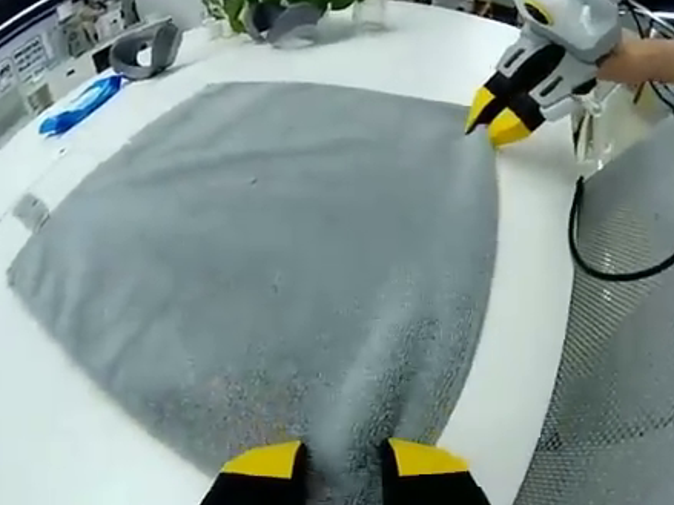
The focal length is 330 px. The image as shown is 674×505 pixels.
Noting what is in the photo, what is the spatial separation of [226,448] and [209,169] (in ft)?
0.652

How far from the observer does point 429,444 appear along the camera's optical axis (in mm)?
115

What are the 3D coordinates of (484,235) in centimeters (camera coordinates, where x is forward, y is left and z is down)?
(18.9, -9.2, -1.3)

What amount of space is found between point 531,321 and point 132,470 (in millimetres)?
218

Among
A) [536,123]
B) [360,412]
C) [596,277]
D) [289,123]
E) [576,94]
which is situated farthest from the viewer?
[289,123]

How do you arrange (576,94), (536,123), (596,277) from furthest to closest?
(536,123) > (576,94) > (596,277)

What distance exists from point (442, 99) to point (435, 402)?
0.331m

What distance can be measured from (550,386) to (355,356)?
101 mm

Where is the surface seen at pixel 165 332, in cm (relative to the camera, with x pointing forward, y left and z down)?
(14.8, 9.0, 3.8)

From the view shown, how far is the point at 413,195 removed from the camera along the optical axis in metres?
0.211

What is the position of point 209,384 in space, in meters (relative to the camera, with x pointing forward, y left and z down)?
(0.131, 0.059, 0.058)

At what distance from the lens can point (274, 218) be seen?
0.644ft

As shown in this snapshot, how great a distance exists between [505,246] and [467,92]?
0.881ft

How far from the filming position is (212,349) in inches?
5.63

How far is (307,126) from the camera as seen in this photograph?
27.3cm

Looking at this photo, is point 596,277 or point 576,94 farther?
point 576,94

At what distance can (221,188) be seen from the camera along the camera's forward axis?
21.9 cm

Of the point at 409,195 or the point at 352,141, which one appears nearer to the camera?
the point at 409,195

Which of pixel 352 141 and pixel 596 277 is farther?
pixel 352 141

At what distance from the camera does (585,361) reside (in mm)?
125

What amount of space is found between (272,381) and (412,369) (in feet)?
0.205

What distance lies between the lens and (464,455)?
0.110 m

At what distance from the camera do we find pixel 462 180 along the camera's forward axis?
223mm
